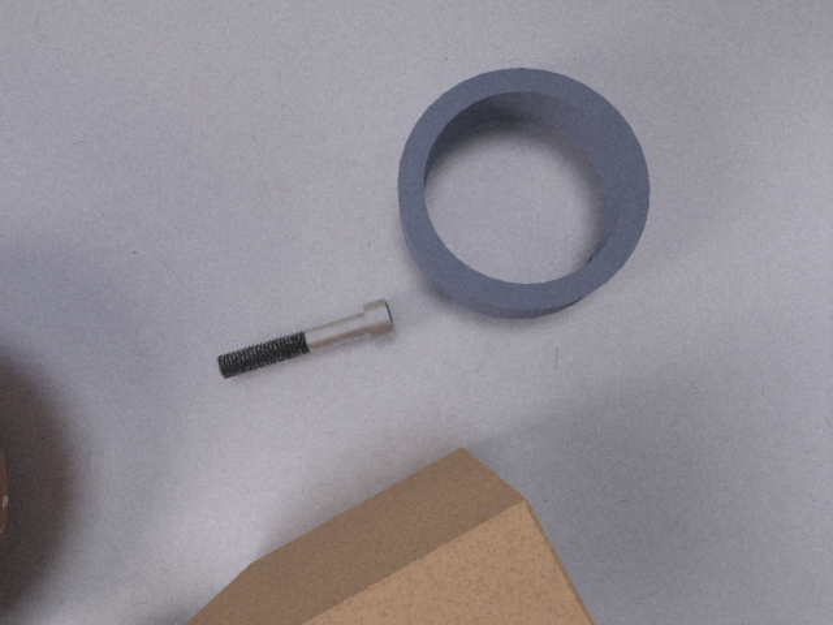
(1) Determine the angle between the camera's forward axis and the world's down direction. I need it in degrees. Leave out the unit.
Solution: 9
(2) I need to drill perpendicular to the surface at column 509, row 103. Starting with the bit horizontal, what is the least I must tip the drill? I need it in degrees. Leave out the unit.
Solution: 0
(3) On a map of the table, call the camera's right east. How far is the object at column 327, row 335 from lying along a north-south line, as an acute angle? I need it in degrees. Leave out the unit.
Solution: 73
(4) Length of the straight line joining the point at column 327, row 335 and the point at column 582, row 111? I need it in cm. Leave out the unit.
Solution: 13.1
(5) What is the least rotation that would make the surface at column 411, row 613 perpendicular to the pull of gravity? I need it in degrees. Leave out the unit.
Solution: 0
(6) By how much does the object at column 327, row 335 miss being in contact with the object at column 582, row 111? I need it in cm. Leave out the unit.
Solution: 1.9
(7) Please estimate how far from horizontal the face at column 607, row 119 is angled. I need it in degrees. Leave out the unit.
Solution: 0
